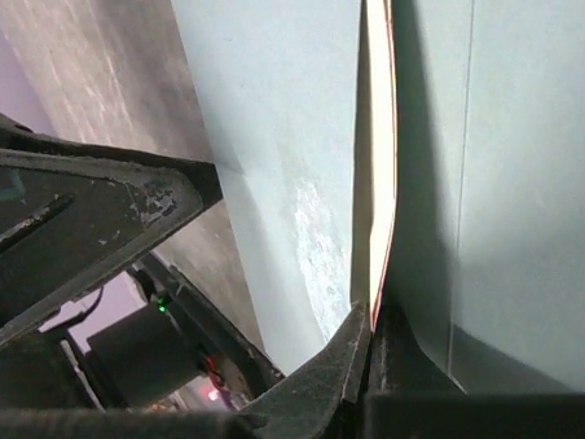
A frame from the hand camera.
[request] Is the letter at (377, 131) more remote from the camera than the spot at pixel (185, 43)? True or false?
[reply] False.
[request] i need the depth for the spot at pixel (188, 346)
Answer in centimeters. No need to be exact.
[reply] 39 centimeters.
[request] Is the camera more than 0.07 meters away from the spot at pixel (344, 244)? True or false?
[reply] True.
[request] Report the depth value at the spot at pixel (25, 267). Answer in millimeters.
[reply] 184 millimeters.
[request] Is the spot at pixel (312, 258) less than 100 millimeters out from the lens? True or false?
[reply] False.
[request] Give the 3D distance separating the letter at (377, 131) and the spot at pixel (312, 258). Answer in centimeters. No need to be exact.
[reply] 7 centimeters.
